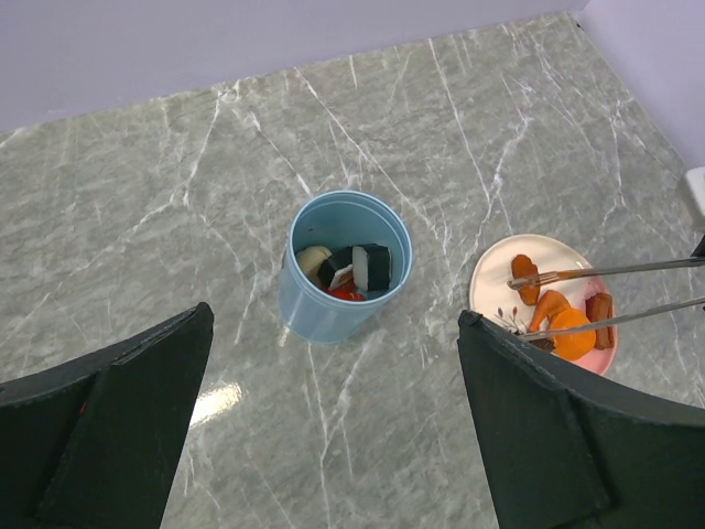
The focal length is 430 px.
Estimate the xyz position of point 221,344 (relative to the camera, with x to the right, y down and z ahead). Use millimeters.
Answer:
(-138, 82, 460)

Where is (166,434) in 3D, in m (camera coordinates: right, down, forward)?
(-0.049, 0.045, 0.114)

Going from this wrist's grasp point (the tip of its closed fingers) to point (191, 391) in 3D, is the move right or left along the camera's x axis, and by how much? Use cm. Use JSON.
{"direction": "left", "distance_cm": 4.3}

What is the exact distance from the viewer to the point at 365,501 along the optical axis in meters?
0.435

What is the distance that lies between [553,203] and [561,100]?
0.211m

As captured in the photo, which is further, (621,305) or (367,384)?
(621,305)

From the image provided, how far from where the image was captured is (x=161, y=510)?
113mm

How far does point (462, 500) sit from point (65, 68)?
2.089 feet

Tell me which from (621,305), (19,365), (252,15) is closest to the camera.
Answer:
(19,365)

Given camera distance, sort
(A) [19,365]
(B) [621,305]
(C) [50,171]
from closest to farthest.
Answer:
(A) [19,365], (C) [50,171], (B) [621,305]

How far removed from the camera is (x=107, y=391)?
0.285 ft

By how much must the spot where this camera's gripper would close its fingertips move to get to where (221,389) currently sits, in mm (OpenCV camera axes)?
(-127, 108, 295)

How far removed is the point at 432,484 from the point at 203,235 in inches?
14.73

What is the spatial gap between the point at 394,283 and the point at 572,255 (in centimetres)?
33.4

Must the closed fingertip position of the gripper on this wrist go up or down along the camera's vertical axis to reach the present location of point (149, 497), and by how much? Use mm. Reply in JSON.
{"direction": "down", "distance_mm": 39}

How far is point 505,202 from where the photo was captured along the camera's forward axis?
0.613m

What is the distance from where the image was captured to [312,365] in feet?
1.551

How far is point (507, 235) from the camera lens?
593 mm

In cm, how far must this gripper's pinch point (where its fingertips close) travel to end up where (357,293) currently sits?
29.5

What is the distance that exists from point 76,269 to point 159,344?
1.386 ft

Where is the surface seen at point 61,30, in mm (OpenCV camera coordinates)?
(-294, -241, 433)

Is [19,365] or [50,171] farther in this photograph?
[50,171]

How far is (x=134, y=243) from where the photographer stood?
0.478 m

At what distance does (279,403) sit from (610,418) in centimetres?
42.2

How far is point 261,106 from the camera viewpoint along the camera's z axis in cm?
58.2

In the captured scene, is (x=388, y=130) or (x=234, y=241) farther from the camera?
(x=388, y=130)

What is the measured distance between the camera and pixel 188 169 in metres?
0.525
